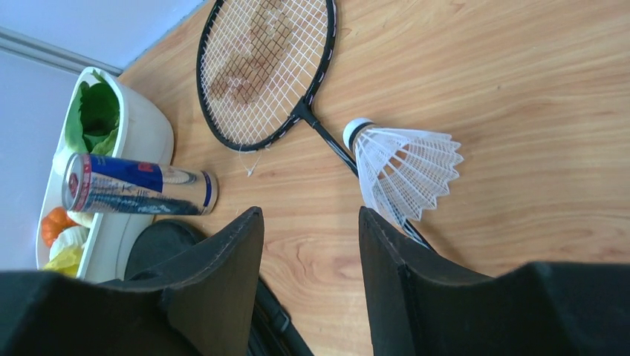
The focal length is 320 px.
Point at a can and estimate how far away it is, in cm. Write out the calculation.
Position in the image: (137, 184)
Endpoints: (137, 213), (142, 162)
Span in pixels = √((142 − 137)² + (213 − 162)²) = 51 px
Physical span ≈ 4.9 cm
Distance from the camera = focal length × physical span / span in pixels = 320 × 4.9 / 51 = 30.7 cm
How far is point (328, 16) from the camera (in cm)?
27.2
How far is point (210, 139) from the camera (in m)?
0.385
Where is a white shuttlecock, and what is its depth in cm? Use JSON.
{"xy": [406, 170], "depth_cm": 21.5}
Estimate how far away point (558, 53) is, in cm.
17.1
